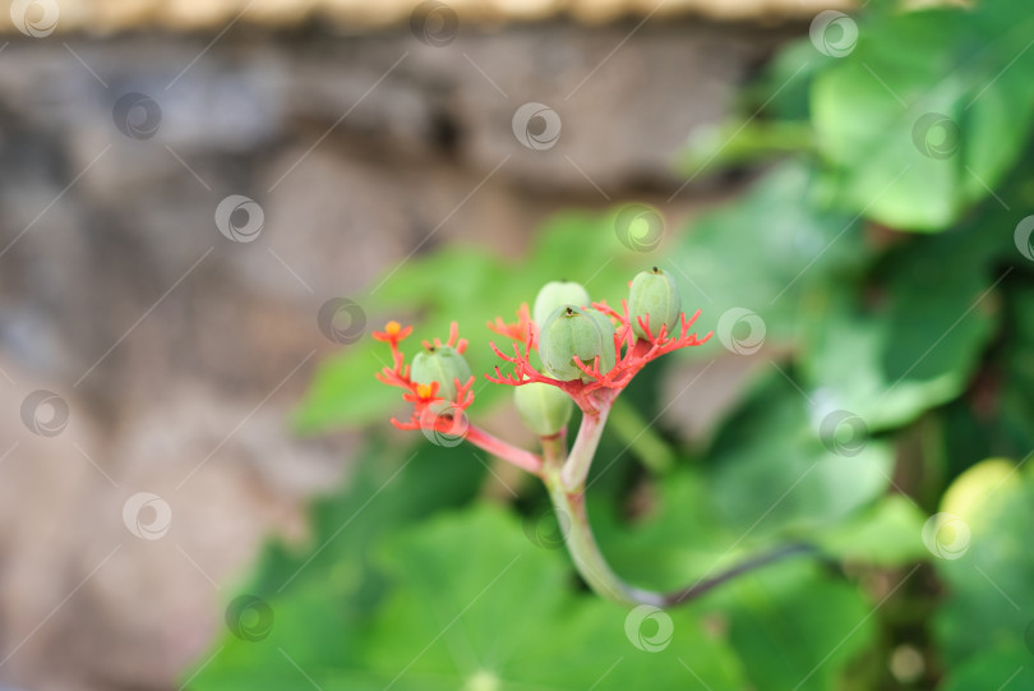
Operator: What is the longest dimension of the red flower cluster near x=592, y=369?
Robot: 0.044 m
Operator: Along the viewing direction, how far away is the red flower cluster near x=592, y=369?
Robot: 0.283 m
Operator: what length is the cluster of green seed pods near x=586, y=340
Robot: 0.038 m
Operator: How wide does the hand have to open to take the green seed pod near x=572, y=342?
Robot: 0.014 m
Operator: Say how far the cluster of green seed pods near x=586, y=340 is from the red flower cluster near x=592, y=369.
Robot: 0.008 m
